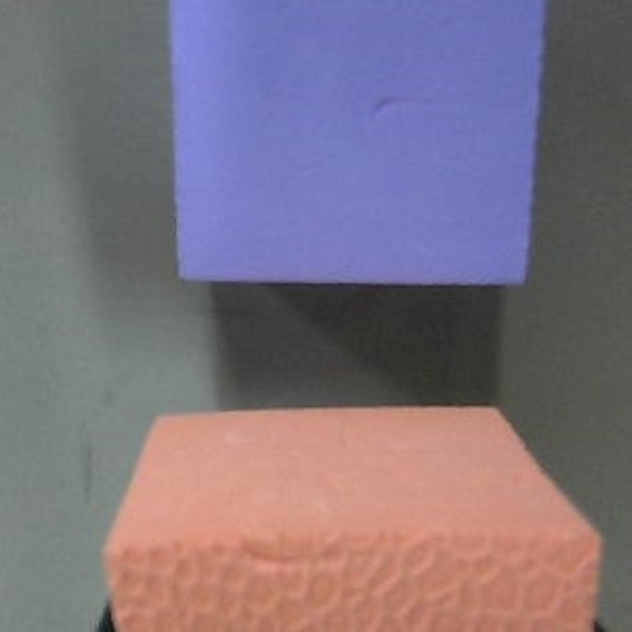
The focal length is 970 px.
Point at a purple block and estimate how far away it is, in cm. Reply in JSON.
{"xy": [360, 49], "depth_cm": 15.1}
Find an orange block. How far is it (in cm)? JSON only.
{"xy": [353, 588], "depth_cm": 11.8}
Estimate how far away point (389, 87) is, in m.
0.152
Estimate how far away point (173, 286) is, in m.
0.223
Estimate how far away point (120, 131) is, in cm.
21.7
